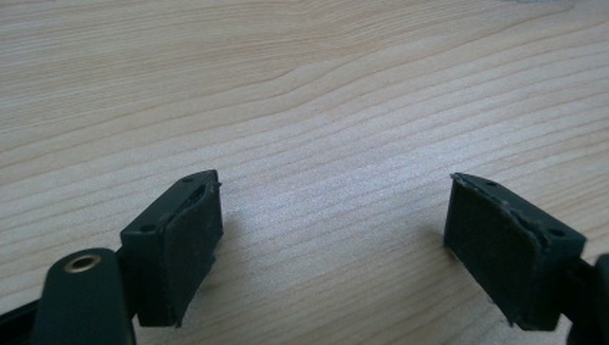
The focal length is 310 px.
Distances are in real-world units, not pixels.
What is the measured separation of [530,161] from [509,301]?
80 mm

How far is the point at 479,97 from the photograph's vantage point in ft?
0.460

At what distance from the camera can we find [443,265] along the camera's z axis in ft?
0.357

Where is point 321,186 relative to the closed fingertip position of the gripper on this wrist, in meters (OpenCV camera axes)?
(-0.003, -0.002, 0.006)

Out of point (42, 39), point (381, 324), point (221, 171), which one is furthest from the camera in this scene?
point (42, 39)

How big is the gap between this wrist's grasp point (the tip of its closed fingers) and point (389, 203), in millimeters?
23

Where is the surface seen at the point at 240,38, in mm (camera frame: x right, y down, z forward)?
(-32, -67, 154)

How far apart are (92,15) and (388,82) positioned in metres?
0.154

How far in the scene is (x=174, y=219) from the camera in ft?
0.220

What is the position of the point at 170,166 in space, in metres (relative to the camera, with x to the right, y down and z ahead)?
(-0.053, -0.003, 0.122)

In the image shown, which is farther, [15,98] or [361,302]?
[15,98]

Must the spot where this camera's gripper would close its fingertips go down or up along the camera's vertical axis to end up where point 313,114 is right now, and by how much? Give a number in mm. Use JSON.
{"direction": "up", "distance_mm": 32}

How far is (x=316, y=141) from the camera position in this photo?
12.8 cm

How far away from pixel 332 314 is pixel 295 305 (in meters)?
0.012

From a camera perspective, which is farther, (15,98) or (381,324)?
(15,98)

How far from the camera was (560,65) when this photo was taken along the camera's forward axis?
0.151 meters

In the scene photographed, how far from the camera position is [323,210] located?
0.116 meters

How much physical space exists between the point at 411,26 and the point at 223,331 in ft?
0.533

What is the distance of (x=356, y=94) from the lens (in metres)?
0.139

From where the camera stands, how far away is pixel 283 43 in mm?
153

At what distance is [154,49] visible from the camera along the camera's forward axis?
149 millimetres

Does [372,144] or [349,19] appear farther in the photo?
[349,19]

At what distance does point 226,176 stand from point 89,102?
0.072m

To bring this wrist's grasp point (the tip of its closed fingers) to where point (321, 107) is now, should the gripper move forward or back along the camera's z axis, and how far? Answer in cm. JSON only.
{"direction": "forward", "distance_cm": 2.2}

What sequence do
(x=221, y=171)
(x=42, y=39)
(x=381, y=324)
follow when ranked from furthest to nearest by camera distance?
(x=42, y=39)
(x=221, y=171)
(x=381, y=324)

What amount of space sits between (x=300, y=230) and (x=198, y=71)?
88 mm

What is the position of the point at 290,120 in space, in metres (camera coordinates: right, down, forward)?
(-0.006, -0.022, 0.133)
